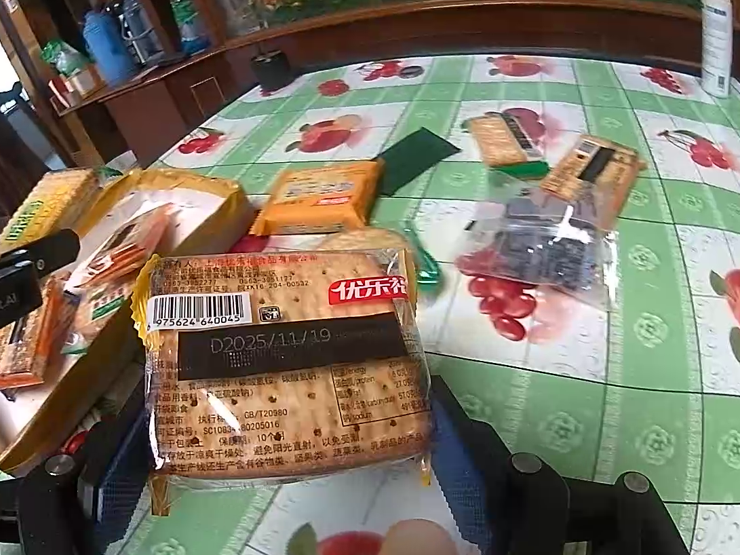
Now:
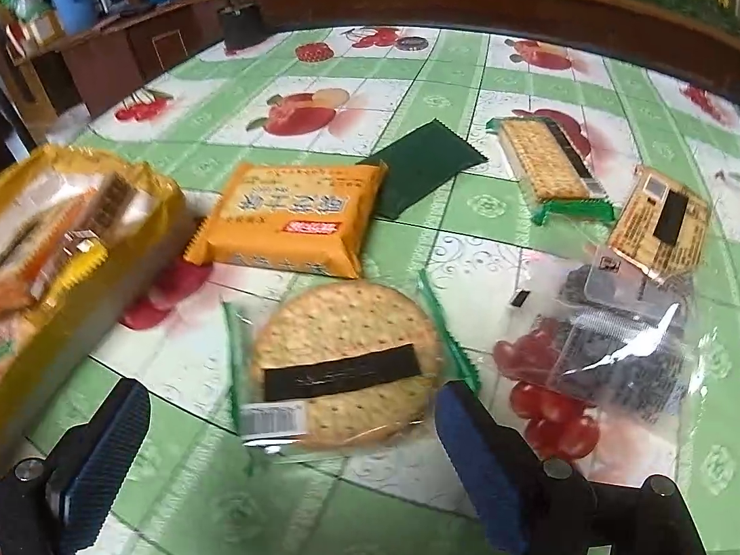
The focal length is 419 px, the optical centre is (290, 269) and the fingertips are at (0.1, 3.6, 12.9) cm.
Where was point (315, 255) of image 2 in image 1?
[336, 217]
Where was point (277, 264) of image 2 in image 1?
[312, 228]
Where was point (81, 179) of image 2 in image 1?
[161, 194]
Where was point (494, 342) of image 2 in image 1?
[457, 256]
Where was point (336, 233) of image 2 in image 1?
[349, 202]
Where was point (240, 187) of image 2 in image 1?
[284, 185]
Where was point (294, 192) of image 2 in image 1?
[321, 183]
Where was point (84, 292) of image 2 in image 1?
[181, 254]
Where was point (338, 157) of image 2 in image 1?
[352, 161]
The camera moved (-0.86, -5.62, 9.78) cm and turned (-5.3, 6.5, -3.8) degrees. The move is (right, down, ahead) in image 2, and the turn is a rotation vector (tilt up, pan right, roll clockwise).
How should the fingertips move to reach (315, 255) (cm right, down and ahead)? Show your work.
Match in image 1: (336, 217)
Lens distortion: small
Corrected for the turn = (336, 217) rotated by (5.3, -6.5, 3.8) degrees = (293, 179)
Parallax in y = 179 − 255 = -76 px
Pixels from centre = 179 − 269 = -90 px
Depth = (focal length × move down − pixels from centre × move ahead) ÷ parallax = (419 × (-5.62) − (-90) × 9.78) ÷ (-76) = (-2354.78 − (-880.2)) ÷ (-76) = -1474.58 ÷ (-76) = 19.4 cm
Right of the camera = (x − centre x) × depth ÷ focal length = (315 − 290) × 19.4 ÷ 419 = 1.2 cm
Down from the camera = (y − centre y) × depth ÷ focal length = (255 − 269) × 19.4 ÷ 419 = -0.6 cm
From the fingertips = (right, down, depth) − fingertips = (1.2, -0.6, 19.4) − (0.1, 3.6, 12.9) = (1.1, -4.2, 6.5) cm
Between the fingers? no
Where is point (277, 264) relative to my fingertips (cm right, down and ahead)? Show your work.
Match in image 1: (312, 228)
Lens distortion: small
Corrected for the turn = (312, 228) rotated by (5.3, -6.5, 3.8) degrees = (268, 188)
Parallax in y = 188 − 264 = -76 px
Pixels from centre = 188 − 269 = -81 px
Depth = (focal length × move down − pixels from centre × move ahead) ÷ parallax = (419 × (-5.62) − (-81) × 9.78) ÷ (-76) = (-2354.78 − (-792.18)) ÷ (-76) = -1562.6 ÷ (-76) = 20.6 cm
Right of the camera = (x − centre x) × depth ÷ focal length = (277 − 290) × 20.6 ÷ 419 = -0.6 cm
Down from the camera = (y − centre y) × depth ÷ focal length = (264 − 269) × 20.6 ÷ 419 = -0.2 cm
From the fingertips = (right, down, depth) − fingertips = (-0.6, -0.2, 20.6) − (0.1, 3.6, 12.9) = (-0.7, -3.8, 7.7) cm
Between the fingers? no
